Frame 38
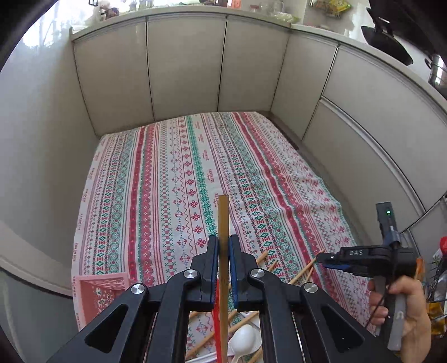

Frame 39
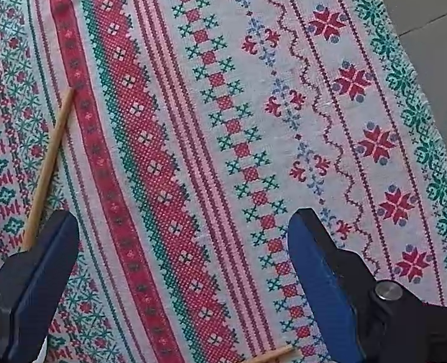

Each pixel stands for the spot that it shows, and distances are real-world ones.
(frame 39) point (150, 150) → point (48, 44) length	9 cm.
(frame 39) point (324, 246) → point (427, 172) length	9 cm.
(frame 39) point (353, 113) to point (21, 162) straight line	17 cm.
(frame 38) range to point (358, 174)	61 cm.
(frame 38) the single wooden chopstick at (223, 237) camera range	12 cm.
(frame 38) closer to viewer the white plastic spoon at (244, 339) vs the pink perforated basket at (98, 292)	The pink perforated basket.
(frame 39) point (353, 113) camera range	16 cm.
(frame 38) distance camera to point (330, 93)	60 cm.
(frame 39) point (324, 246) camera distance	10 cm.
